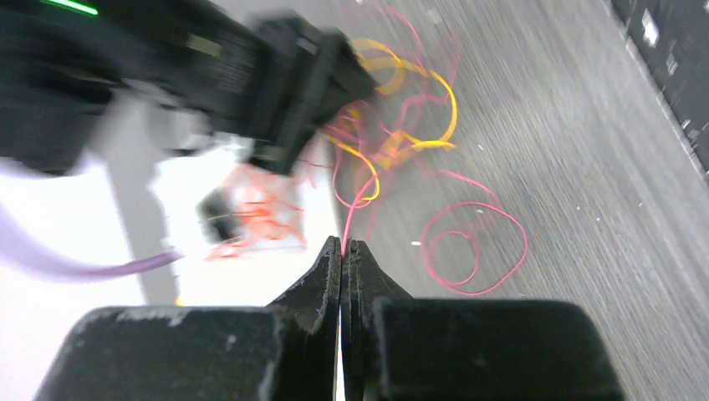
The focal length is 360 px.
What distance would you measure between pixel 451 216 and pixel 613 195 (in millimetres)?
110

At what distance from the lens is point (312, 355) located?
0.05m

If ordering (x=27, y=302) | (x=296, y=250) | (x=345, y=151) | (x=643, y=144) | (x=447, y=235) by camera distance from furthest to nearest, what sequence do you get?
(x=27, y=302) → (x=296, y=250) → (x=345, y=151) → (x=447, y=235) → (x=643, y=144)

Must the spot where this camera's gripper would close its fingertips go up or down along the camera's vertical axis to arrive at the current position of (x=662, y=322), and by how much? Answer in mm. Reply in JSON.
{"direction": "down", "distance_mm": 59}

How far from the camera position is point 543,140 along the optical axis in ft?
0.83

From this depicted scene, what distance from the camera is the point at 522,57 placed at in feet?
0.84

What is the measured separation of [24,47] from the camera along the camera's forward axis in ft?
0.51

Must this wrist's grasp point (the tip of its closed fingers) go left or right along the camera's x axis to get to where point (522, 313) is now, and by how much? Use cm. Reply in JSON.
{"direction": "right", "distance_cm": 1.9}

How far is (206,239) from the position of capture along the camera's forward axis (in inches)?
8.70

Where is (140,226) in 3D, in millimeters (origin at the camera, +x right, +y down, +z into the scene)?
(-348, 41, 584)

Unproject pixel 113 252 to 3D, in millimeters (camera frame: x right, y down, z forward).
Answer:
(-418, 89, 621)

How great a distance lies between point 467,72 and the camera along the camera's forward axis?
27.6 centimetres

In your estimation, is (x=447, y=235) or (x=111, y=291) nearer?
(x=447, y=235)

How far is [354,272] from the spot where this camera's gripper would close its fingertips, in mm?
45

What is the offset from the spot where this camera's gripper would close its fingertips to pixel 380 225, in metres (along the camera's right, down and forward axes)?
(0.028, 0.004, 0.184)

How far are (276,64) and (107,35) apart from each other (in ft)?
0.28

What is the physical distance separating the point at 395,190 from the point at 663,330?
0.678 ft

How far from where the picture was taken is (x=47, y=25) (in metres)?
0.15

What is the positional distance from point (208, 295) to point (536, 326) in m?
0.41

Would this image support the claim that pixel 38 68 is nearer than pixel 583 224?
Yes

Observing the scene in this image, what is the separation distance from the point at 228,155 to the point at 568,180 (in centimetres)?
22.8

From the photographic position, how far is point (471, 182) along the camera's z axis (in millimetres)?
284

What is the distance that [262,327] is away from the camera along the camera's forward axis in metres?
0.03

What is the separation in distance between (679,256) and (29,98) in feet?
1.19

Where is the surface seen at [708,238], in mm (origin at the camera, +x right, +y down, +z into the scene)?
(209, 22, 211)

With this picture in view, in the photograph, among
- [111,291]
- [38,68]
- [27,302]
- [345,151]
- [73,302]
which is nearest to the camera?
[38,68]

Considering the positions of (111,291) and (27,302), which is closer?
(27,302)
